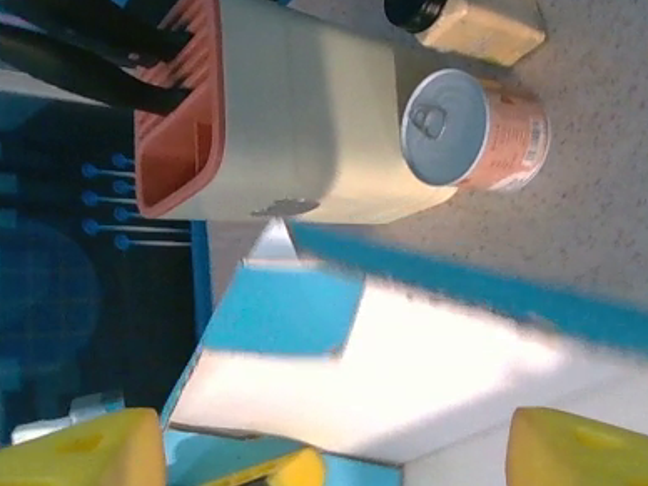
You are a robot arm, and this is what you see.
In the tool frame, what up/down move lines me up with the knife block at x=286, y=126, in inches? Down by 2.4in.
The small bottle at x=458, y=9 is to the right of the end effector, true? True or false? True.
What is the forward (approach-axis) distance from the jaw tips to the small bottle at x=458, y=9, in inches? 12.7in.
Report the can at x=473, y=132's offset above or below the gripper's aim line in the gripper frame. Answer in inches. Down by 2.7in.
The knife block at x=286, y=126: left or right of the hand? Left.
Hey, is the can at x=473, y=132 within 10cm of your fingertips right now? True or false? False.
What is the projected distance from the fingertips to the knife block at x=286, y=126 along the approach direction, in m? 0.302m.
